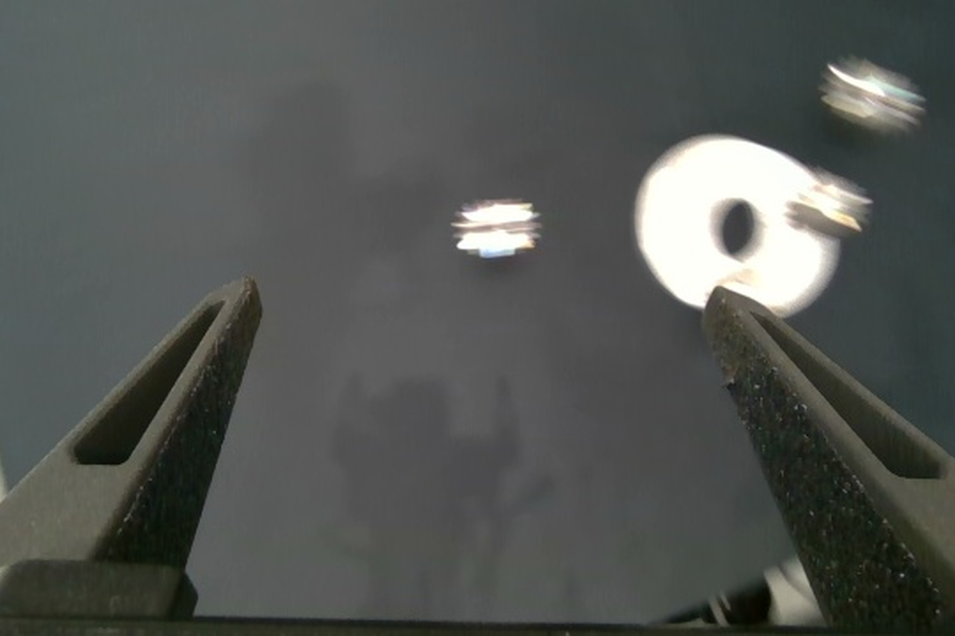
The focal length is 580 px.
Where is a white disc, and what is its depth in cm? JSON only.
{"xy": [715, 174], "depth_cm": 44.0}
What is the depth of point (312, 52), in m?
0.43
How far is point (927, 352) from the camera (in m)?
0.45
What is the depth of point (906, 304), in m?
0.45
